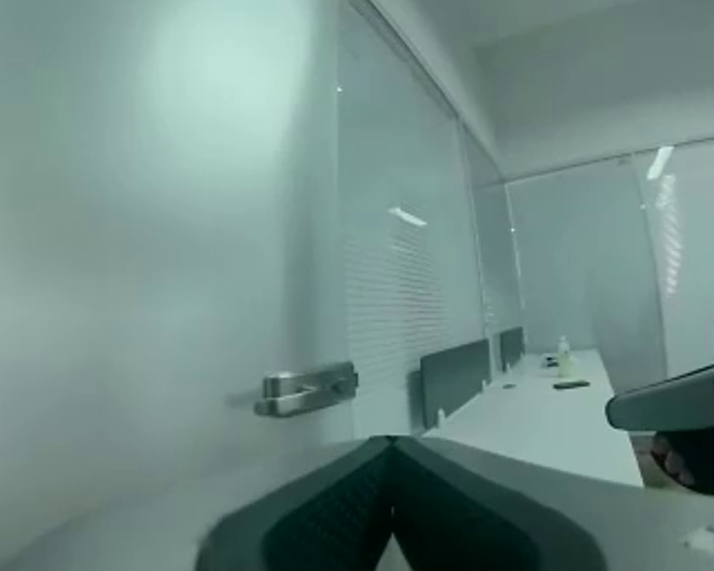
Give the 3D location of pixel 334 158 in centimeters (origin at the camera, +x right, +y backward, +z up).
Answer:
(-5.9, -80.0, 31.5)

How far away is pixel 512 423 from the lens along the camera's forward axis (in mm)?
935

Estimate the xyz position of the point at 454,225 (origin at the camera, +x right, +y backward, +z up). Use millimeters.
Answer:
(447, -1471, 277)

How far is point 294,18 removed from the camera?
0.716 meters

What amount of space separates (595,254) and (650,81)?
1568 mm

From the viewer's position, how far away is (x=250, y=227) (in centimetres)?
59.0

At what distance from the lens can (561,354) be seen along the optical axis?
146.9cm

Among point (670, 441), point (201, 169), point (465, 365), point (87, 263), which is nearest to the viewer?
point (670, 441)

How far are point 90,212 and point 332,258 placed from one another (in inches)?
19.18

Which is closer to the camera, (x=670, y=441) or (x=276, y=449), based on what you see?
(x=670, y=441)

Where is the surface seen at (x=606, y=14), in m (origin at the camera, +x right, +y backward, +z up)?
(2.167, -1.960, 2.438)

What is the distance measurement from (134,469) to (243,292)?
31.7 cm

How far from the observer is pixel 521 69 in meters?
2.515

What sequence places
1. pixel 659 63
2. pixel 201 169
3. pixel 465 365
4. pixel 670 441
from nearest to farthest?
pixel 670 441
pixel 201 169
pixel 465 365
pixel 659 63

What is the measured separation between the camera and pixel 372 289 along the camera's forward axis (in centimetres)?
88.2

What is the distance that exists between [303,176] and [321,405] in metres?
0.473

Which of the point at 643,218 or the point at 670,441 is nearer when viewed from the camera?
the point at 670,441

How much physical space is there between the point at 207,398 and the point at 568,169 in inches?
116.62

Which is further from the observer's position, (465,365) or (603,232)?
(603,232)

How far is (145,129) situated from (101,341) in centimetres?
30.9

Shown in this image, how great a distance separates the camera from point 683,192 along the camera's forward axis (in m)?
1.775

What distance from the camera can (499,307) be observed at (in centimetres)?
193.4

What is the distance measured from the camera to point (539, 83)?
242.3 centimetres
